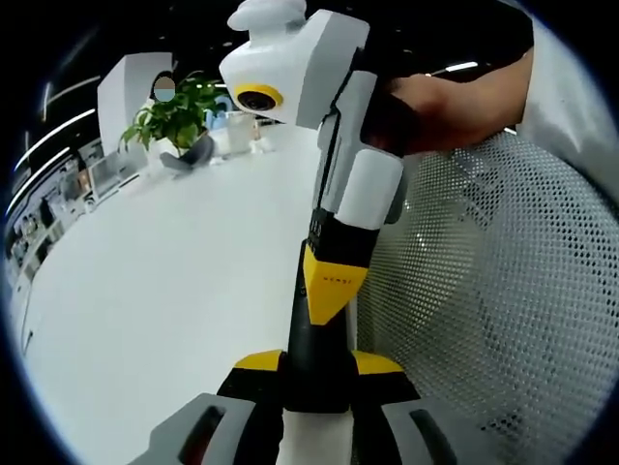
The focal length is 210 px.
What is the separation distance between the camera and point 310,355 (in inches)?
3.95

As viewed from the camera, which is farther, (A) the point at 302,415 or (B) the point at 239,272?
(B) the point at 239,272

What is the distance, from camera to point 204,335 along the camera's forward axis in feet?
0.424

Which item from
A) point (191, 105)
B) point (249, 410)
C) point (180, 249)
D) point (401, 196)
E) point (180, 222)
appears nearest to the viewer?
point (249, 410)

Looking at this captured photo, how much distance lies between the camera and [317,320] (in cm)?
10.6

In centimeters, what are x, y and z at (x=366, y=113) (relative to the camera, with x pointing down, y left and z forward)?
(-4.9, -1.7, 6.1)

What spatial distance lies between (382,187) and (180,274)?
206mm

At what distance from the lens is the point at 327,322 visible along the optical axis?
0.353ft

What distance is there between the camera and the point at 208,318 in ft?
0.465

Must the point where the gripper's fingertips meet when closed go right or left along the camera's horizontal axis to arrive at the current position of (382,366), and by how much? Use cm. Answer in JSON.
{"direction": "right", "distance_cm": 3.2}

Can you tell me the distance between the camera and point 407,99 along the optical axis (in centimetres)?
6.7

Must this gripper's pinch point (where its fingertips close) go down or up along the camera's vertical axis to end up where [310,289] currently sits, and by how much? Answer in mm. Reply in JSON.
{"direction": "up", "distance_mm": 32}

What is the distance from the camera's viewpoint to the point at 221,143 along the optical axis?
506 mm

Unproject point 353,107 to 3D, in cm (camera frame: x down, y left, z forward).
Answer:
(-5.2, -1.2, 6.2)

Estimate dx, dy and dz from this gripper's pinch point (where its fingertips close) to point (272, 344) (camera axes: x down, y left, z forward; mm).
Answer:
(16, 31, 5)

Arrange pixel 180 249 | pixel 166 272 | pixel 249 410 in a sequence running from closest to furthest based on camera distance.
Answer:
pixel 249 410, pixel 166 272, pixel 180 249

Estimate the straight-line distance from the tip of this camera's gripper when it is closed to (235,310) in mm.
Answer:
70

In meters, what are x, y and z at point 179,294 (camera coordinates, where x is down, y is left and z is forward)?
(0.044, 0.133, 0.157)

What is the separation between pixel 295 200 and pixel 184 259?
0.563 feet

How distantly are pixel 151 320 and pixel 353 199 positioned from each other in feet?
0.646

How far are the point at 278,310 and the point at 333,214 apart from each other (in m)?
0.102

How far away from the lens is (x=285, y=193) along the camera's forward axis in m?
0.306

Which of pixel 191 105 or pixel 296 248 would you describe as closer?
pixel 296 248

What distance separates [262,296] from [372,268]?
0.334ft

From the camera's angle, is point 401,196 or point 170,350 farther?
point 170,350

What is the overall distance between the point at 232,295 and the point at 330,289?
106 millimetres

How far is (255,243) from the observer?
0.214 meters
